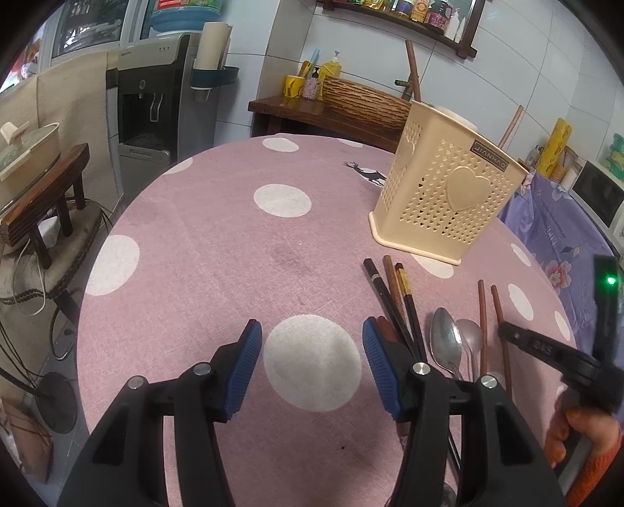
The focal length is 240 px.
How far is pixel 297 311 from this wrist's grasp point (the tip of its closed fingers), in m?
0.047

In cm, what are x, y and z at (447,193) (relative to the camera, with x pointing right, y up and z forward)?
(13.4, 6.7, 20.3)

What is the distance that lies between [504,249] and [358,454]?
45.9cm

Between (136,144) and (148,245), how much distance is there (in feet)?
2.592

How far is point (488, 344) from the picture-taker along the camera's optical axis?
0.191 m

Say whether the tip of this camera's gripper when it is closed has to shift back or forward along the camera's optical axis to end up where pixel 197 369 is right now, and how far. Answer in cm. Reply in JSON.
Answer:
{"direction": "back", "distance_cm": 6.1}

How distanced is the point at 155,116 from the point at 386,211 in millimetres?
809

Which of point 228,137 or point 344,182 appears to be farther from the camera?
point 228,137

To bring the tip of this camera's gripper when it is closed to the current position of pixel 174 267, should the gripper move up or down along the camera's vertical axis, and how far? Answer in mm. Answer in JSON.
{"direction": "up", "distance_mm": 30}

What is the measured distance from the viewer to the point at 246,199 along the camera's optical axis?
10.18 inches

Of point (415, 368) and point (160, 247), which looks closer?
point (415, 368)

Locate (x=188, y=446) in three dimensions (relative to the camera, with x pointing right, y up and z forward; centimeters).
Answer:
(-3.1, -4.6, 4.0)

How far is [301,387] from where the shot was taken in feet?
0.449

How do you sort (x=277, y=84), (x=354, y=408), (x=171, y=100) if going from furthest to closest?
(x=277, y=84) → (x=171, y=100) → (x=354, y=408)

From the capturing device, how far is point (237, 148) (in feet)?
1.175

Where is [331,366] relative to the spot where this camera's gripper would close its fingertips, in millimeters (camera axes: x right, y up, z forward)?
(13, -36, 21)

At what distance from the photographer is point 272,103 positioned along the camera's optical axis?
69.5 cm

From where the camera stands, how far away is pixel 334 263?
0.723 feet

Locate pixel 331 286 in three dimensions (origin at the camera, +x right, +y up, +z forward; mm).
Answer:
(16, -21, 200)

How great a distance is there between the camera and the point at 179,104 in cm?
54.6

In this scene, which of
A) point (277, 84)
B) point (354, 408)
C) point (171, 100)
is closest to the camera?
point (354, 408)

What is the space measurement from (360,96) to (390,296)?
0.717 metres

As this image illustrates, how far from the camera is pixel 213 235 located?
208mm

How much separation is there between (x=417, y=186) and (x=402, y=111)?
66.0 cm

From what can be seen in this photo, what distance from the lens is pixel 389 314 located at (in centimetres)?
18.8

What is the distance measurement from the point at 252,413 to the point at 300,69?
49.83 inches
